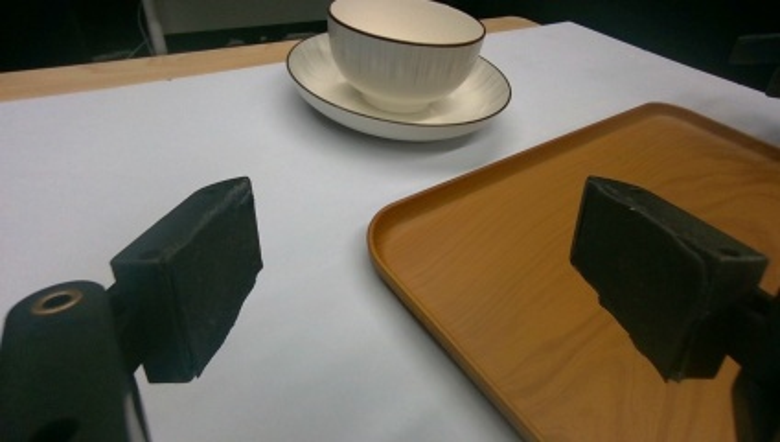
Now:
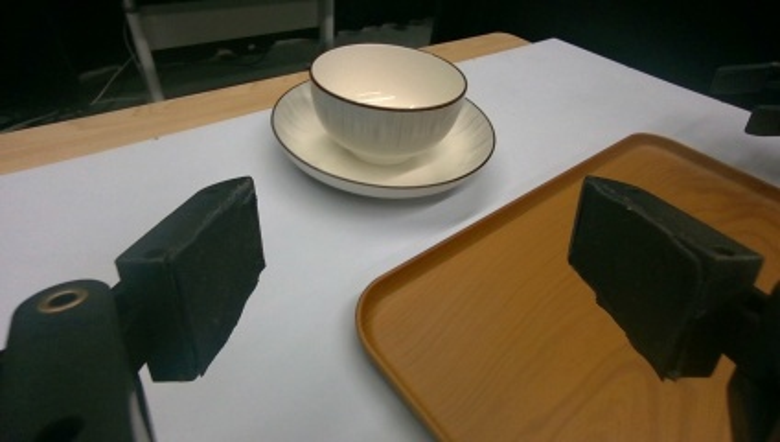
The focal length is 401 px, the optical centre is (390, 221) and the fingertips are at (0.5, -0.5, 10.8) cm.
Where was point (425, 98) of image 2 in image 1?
[442, 38]
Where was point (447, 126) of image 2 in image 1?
[463, 74]
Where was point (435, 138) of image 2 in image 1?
[451, 85]
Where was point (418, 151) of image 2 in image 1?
[434, 97]
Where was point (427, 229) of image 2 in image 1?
[440, 171]
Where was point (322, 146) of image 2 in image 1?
[339, 94]
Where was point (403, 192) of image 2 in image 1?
[417, 131]
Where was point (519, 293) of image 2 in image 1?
[530, 233]
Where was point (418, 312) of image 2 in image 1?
[431, 240]
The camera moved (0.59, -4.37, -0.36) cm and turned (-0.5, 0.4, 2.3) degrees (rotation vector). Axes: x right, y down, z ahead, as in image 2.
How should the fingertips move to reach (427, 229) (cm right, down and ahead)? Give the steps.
Match in image 1: (440, 171)
Lens distortion: small
Without the rotation = (440, 171) rotated by (0.5, -0.4, -2.3) degrees = (435, 166)
Parallax in y = 166 - 229 = -63 px
Pixels from centre = 166 - 221 = -55 px
Depth = (focal length × move down - pixels from centre × move ahead) / parallax = (401 × (-4.37) - (-55) × (-0.36)) / (-63) = (-1752.37 - 19.8) / (-63) = -1772.17 / (-63) = 28.1 cm
Right of the camera = (x - centre x) × depth / focal length = (427 - 390) × 28.1 / 401 = 2.6 cm
Down from the camera = (y - centre y) × depth / focal length = (229 - 221) × 28.1 / 401 = 0.6 cm
Offset = (right, down, depth) - fingertips = (2.6, 0.6, 28.1) - (0.5, -0.5, 10.8) = (2.1, 1.1, 17.3) cm
Between the fingers? no
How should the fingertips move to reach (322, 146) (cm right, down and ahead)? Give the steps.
Match in image 1: (339, 94)
Lens distortion: small
Without the rotation = (339, 94) rotated by (0.5, -0.4, -2.3) degrees = (331, 92)
Parallax in y = 92 - 146 = -54 px
Pixels from centre = 92 - 221 = -129 px
Depth = (focal length × move down - pixels from centre × move ahead) / parallax = (401 × (-4.37) - (-129) × (-0.36)) / (-54) = (-1752.37 - 46.44) / (-54) = -1798.81 / (-54) = 33.3 cm
Right of the camera = (x - centre x) × depth / focal length = (322 - 390) × 33.3 / 401 = -5.6 cm
Down from the camera = (y - centre y) × depth / focal length = (146 - 221) × 33.3 / 401 = -6.2 cm
Offset = (right, down, depth) - fingertips = (-5.6, -6.2, 33.3) - (0.5, -0.5, 10.8) = (-6.1, -5.7, 22.5) cm
Between the fingers? no
